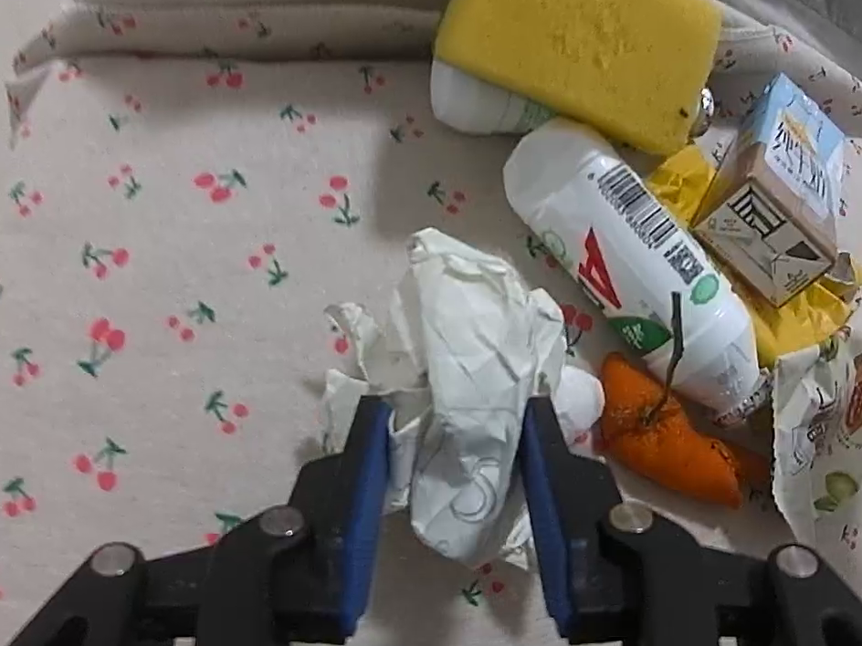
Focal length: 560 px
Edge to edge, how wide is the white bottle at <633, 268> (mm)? 37 mm
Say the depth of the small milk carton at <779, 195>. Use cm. 17 cm
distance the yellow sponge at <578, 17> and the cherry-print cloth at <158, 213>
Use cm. 14 cm
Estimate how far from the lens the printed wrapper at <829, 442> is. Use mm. 169 mm
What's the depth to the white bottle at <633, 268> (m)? 0.16 m
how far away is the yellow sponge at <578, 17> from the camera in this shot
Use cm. 15 cm
